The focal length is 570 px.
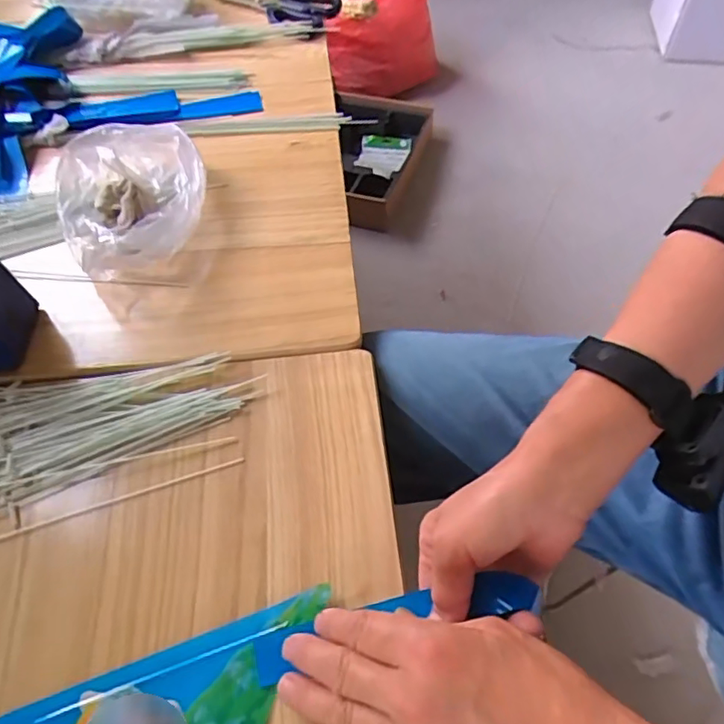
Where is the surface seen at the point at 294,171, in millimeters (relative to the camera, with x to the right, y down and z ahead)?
(-69, -195, 581)

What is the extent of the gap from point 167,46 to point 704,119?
4.021 feet

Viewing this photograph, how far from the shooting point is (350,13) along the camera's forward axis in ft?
4.038

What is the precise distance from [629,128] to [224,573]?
4.673 feet

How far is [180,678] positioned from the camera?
13.23 inches

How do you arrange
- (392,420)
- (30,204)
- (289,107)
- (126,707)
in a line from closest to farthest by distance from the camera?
(126,707)
(392,420)
(30,204)
(289,107)

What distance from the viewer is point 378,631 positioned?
0.286m

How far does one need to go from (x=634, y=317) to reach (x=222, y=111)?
0.510 m

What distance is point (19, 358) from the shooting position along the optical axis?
18.02 inches

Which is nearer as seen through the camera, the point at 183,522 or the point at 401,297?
the point at 183,522

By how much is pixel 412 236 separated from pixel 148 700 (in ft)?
3.394

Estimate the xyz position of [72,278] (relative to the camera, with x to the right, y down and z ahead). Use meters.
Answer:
(-0.257, -0.075, 0.506)

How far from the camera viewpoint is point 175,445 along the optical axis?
41.8 cm

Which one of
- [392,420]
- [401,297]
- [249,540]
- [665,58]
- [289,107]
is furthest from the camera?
[665,58]

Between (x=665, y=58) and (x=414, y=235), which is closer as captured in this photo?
(x=414, y=235)

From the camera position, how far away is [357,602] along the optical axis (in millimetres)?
356

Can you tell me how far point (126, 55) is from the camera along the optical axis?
70.3 centimetres

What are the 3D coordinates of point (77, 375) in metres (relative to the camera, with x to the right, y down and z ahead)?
(-0.227, 0.011, 0.455)

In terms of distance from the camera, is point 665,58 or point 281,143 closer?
point 281,143

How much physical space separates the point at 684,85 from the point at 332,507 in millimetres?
1512

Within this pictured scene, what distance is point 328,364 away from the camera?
457 mm

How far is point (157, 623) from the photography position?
0.355 m

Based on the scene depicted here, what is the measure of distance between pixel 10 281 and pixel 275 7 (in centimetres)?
52.7
